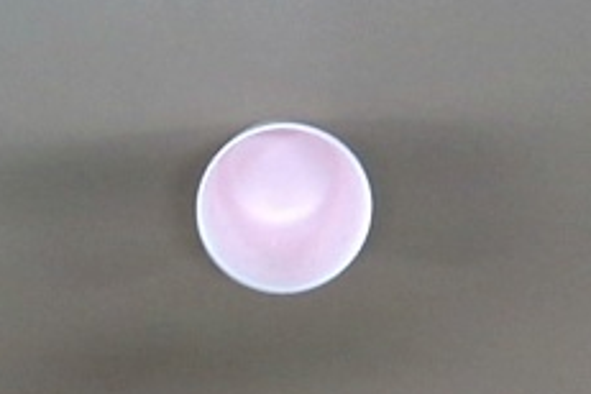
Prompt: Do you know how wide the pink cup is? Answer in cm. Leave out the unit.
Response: 8.8

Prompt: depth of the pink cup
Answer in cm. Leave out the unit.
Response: 51.3

